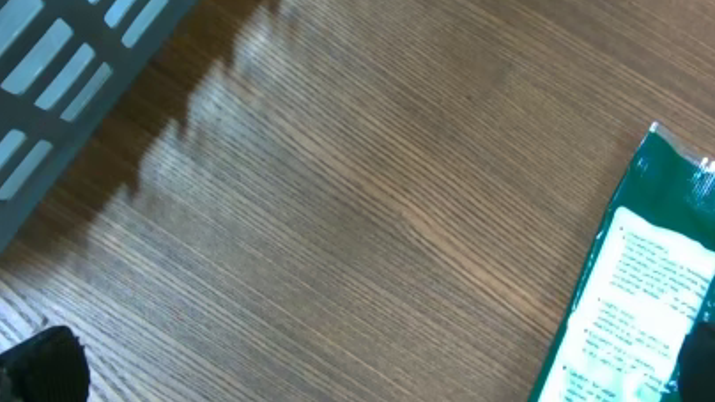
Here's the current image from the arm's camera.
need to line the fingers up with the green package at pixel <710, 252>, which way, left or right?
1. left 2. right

2. right

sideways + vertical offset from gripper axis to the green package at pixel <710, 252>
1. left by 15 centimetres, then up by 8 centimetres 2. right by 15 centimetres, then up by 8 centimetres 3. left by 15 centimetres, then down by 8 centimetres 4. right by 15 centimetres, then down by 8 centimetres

4. right by 15 centimetres, then down by 8 centimetres

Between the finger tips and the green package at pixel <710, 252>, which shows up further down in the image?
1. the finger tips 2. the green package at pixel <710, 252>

1. the finger tips

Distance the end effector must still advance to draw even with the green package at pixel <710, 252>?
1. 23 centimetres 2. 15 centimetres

2. 15 centimetres

